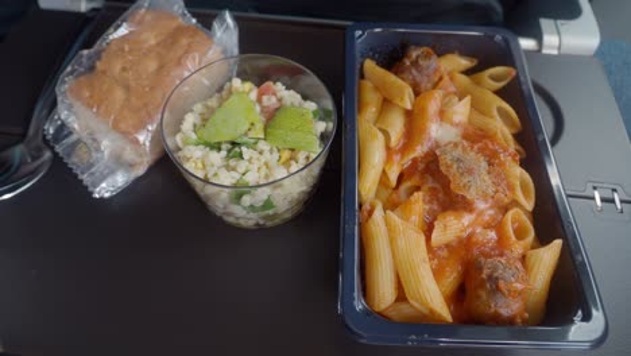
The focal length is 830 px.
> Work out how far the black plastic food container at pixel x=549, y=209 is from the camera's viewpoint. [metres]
about 0.384 metres
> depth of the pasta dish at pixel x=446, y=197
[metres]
about 0.392 metres
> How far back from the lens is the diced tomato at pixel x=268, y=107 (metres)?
about 0.404 metres
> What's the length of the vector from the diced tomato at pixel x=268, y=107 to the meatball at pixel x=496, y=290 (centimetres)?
about 13.9 centimetres
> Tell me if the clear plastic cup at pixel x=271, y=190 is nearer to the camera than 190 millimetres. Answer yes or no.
no
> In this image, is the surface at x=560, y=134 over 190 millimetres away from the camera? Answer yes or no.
yes
